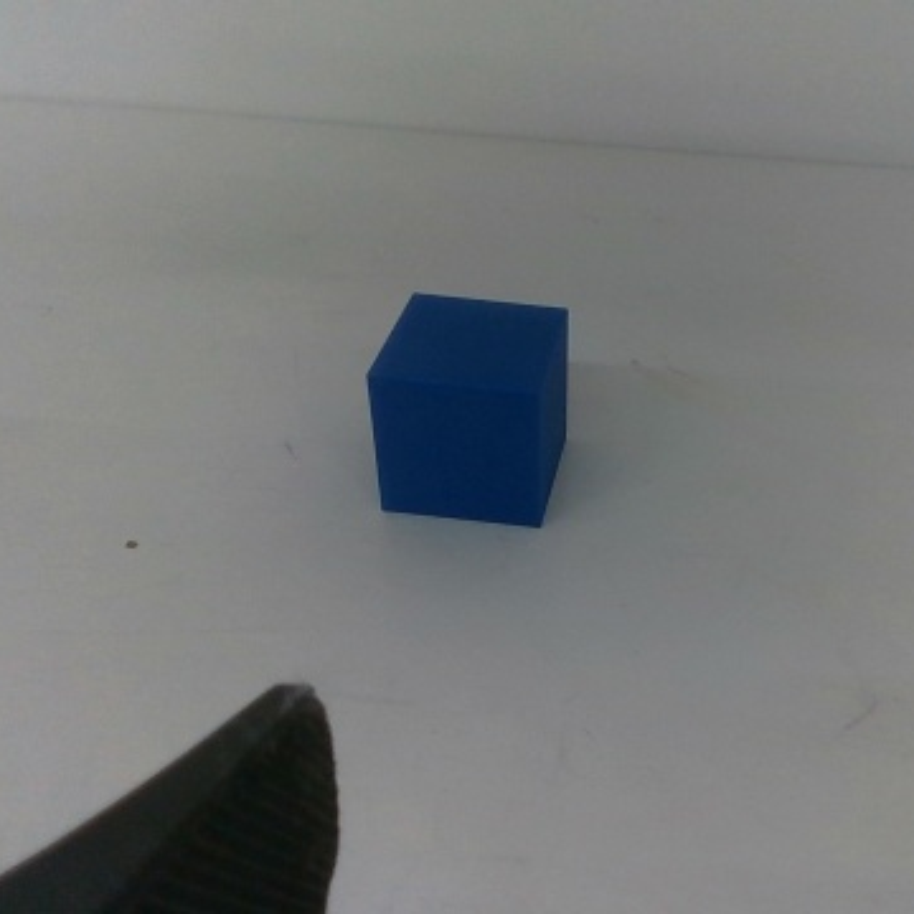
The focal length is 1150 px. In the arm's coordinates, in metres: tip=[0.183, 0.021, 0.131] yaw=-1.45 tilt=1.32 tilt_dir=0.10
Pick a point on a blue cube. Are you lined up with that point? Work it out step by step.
Blue cube: at (468, 410)
Going straight down, the gripper lands: below the image
Gap right in the image: about -0.048 m
Gap up in the image: about 0.208 m
Image right, in the arm's axes = (cos(yaw), sin(yaw)) = (cos(-1.45), sin(-1.45)) = (0.121, -0.993)
Image up, in the arm's axes = (-sin(yaw), cos(yaw)) = (0.993, 0.121)
Move = gap right * image right + gap up * image up = -0.048 * (0.121, -0.993) + 0.208 * (0.993, 0.121) = (0.201, 0.073) m
Target = tip + move = (0.183, 0.021) + (0.201, 0.073) = (0.384, 0.094) m
Length of the move = sqrt(0.201^2 + 0.073^2) = 0.214 m
Lined up (within 0.02 m)? 0.214 >= 0.02, so no
